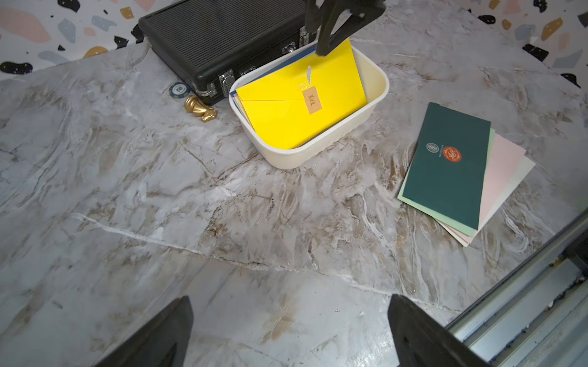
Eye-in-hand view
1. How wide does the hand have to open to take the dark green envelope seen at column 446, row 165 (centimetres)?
11.2
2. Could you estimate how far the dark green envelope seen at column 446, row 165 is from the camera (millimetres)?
342
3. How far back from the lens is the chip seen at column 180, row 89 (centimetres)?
39.5
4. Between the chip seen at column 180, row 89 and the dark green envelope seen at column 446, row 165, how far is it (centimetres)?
49.4
